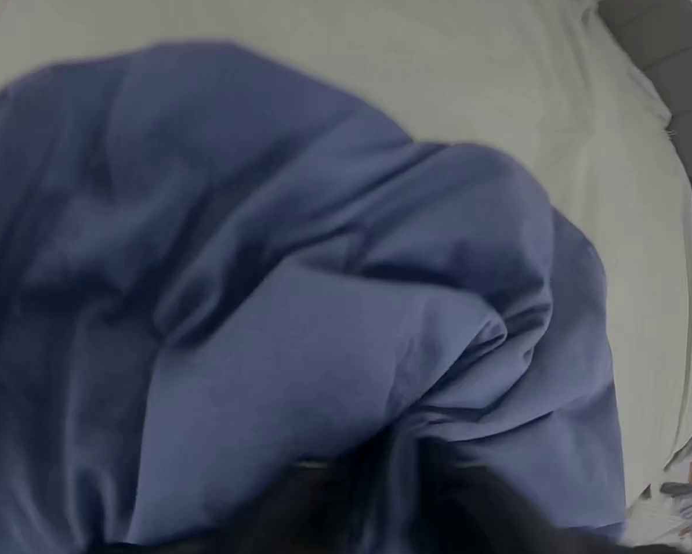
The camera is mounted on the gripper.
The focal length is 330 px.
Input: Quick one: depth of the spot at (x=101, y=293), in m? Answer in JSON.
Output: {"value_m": 0.093}
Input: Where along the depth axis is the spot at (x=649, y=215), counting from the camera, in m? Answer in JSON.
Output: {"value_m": 0.321}
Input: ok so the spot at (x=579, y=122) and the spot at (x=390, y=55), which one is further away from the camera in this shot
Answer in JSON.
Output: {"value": "spot at (x=579, y=122)"}
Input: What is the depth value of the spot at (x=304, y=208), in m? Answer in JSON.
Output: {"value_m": 0.115}
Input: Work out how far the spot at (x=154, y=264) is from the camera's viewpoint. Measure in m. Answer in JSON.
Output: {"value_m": 0.101}
